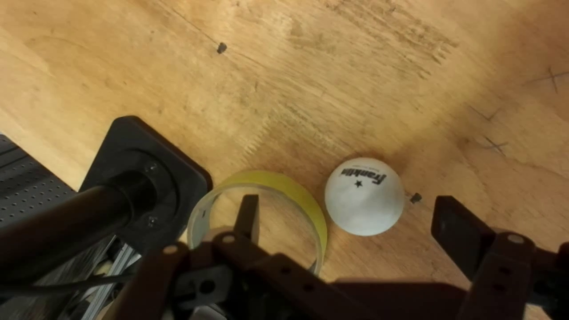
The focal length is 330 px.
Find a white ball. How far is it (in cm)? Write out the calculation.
Position in the image: (364, 196)
Opposite edges: (325, 196), (403, 196)
Apparent size = 403 - 325 = 78 px
Real size ≈ 3.8 cm
Distance from the camera = focal length · real size / apparent size = 330 · 3.8 / 78 = 16.1 cm
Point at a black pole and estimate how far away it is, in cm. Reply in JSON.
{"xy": [44, 240], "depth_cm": 14.3}
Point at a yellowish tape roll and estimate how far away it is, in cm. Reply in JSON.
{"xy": [273, 181], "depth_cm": 18.6}
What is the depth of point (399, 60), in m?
0.167
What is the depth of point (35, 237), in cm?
14.1
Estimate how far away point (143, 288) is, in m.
0.090
